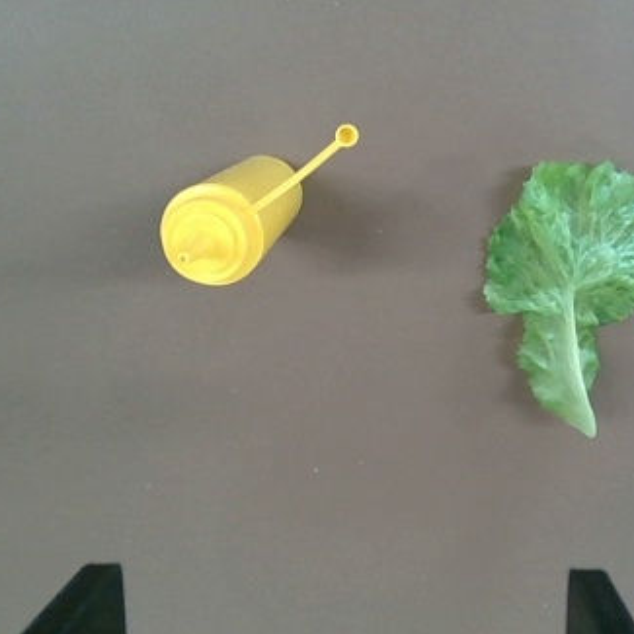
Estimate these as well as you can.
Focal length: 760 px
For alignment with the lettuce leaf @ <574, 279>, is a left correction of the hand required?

no

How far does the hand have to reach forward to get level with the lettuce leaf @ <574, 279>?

0.310m

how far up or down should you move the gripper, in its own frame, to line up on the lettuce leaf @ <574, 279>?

0.044m up

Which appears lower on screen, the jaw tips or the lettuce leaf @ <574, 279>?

the jaw tips

